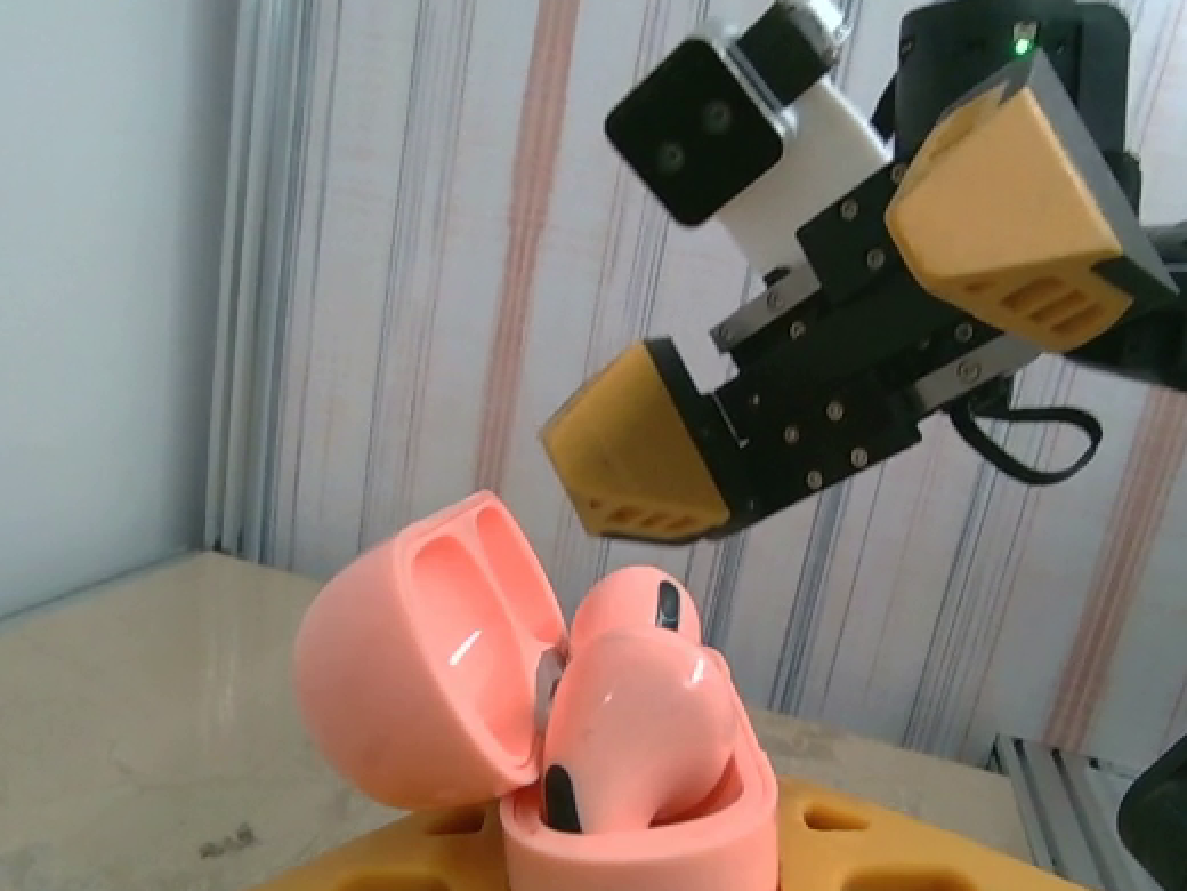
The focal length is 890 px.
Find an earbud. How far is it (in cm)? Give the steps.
Pixel: (640, 729)
Edges: (546, 729), (736, 729)
Size in the image = 736 - 546 = 190 px
Physical size ≈ 1.5 cm
Distance = focal length × physical size / size in the image = 890 × 1.5 / 190 = 7.0 cm
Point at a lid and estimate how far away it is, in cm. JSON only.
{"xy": [423, 643], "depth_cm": 6.4}
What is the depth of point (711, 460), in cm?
26.4
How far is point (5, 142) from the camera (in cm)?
62.3
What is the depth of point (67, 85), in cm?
65.8
